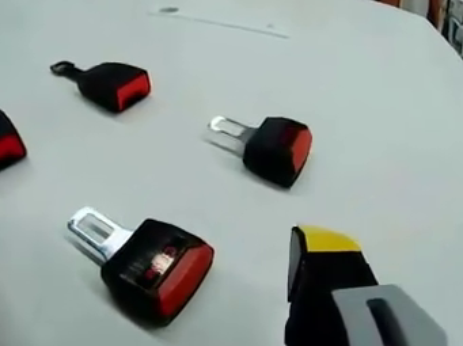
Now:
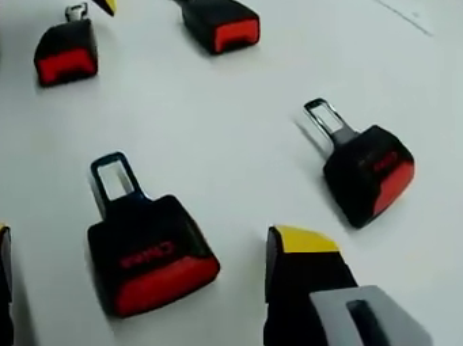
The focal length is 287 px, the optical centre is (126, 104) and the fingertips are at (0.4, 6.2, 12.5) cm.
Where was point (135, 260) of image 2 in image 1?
[154, 270]
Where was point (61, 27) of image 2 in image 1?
out of view
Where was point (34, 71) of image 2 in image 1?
out of view
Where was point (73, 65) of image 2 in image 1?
[5, 152]
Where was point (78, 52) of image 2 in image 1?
[6, 139]
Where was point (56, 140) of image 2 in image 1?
[17, 220]
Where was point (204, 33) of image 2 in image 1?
[106, 97]
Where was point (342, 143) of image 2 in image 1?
[248, 139]
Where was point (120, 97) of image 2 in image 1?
[53, 168]
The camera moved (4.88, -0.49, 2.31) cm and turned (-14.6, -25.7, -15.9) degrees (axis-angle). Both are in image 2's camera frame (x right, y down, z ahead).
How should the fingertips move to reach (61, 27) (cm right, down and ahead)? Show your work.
In image 1: out of view, so can't triangulate
Depth by eye ≈ 26.8 cm
Right of the camera ≈ -6.3 cm
Down from the camera ≈ -7.4 cm
From the fingertips = (right, down, depth) - fingertips = (-6.3, -7.4, 26.8) - (0.4, 6.2, 12.5) = (-6.7, -13.6, 14.3) cm
If I closed now, would that point be between the fingertips? no
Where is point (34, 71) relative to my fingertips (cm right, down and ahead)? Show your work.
In image 1: out of view, so can't triangulate
Depth by eye ≈ 27.0 cm
Right of the camera ≈ -9.0 cm
Down from the camera ≈ -3.2 cm
From the fingertips = (right, down, depth) - fingertips = (-9.0, -3.2, 27.0) - (0.4, 6.2, 12.5) = (-9.4, -9.4, 14.5) cm
If I closed now, would that point be between the fingertips? no
